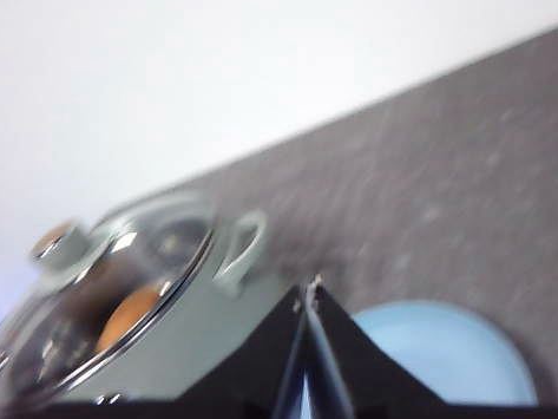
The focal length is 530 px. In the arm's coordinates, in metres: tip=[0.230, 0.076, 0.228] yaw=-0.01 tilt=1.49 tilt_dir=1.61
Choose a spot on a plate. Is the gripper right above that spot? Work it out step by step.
Plate: at (438, 351)
Spot straight below the gripper: below the picture
Offset right in the picture ≈ -0.002 m
Offset up in the picture ≈ 0.176 m
Picture right, in the arm's axes = (cos(yaw), sin(yaw)) = (cos(-0.01), sin(-0.01)) = (1.000, -0.010)
Picture up, in the arm's axes = (-sin(yaw), cos(yaw)) = (0.010, 1.000)
Move = offset right × picture right + offset up × picture up = -0.002 × (1.000, -0.010) + 0.176 × (0.010, 1.000) = (0.000, 0.176) m
Target = tip + move = (0.230, 0.076) + (0.000, 0.176) = (0.230, 0.252) m
Distance to move = √(0.000² + 0.176²) = 0.176 m
Lined up (within 0.02 m)? 0.176 ≥ 0.02, so no
